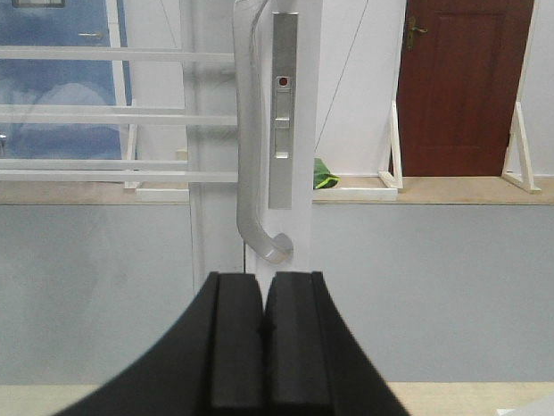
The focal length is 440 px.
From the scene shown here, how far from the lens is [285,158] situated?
496mm

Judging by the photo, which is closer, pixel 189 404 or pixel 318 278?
pixel 189 404

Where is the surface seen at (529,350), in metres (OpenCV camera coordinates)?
(0.865, 0.487, 1.556)

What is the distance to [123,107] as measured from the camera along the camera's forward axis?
19.78 inches

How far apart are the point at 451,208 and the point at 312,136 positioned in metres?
2.545

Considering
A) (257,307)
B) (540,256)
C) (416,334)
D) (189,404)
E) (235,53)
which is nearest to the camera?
(189,404)

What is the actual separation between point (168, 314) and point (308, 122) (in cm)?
31.5

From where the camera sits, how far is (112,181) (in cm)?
53.6

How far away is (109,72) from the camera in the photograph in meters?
0.488

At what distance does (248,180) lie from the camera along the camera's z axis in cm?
47.4

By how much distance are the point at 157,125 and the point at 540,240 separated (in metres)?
2.425

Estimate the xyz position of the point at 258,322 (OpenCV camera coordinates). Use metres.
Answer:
(-0.004, 0.024, 0.093)

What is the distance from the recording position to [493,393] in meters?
1.351

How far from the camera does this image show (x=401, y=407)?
7.4cm

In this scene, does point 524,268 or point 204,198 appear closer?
point 204,198

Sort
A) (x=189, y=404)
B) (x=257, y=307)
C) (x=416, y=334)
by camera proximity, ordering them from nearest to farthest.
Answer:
1. (x=189, y=404)
2. (x=257, y=307)
3. (x=416, y=334)

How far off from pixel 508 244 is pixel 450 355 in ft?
3.531

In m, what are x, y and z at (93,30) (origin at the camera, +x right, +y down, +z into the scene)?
(-0.202, -0.195, 0.475)

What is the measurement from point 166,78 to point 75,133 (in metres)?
0.119

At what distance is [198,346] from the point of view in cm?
8.3

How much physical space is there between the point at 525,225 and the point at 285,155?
8.235 feet

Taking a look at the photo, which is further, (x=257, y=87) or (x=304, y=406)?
(x=257, y=87)

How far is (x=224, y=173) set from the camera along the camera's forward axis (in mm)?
476
